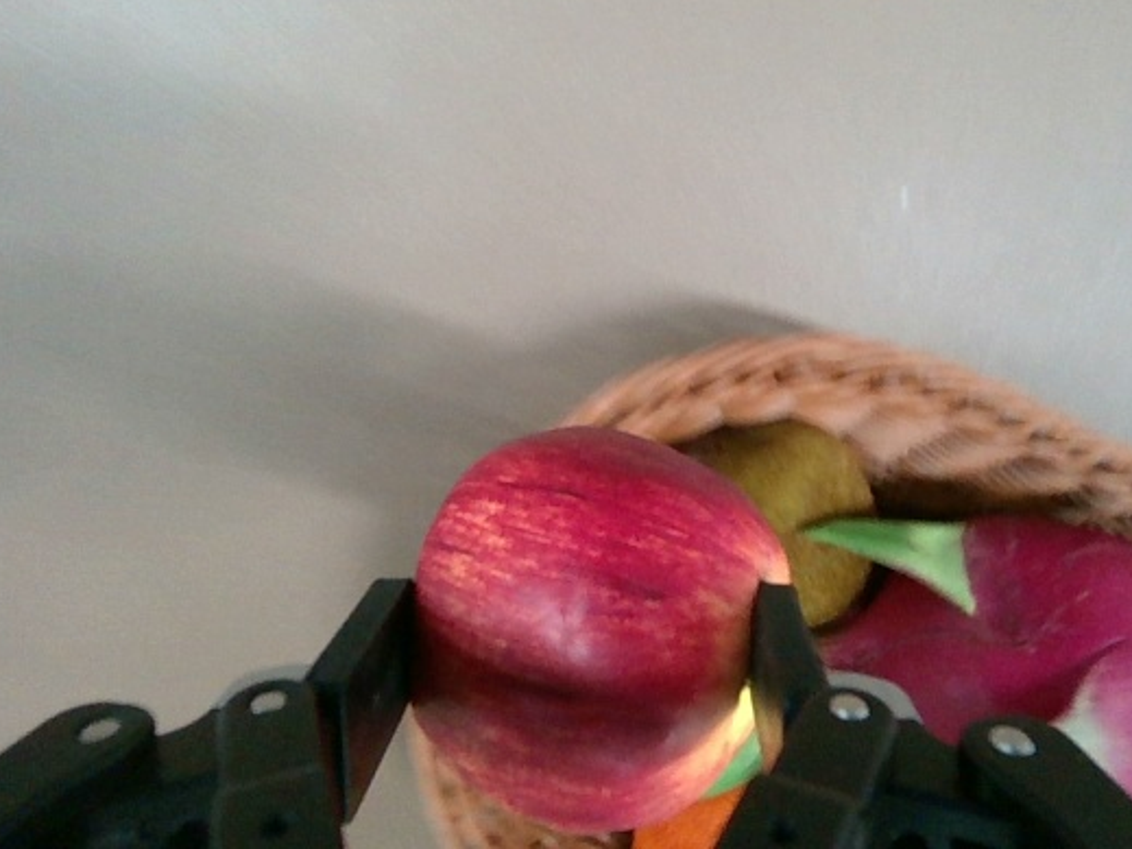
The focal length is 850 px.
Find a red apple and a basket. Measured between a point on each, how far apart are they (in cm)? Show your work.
Red apple: pixel (592, 566), depth ~ 13.9 cm
Basket: pixel (949, 444), depth ~ 26.8 cm
Difference across the image ~ 10.7 cm
Depth difference = 26.8 - 13.9 = 12.9 cm
Straight-line distance = sqrt(difference across the image**2 + depth difference**2) = sqrt(10.7**2 + 12.9**2) = 16.8 cm
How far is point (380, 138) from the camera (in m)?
0.29
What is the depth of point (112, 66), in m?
0.29
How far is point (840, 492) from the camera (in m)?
0.27
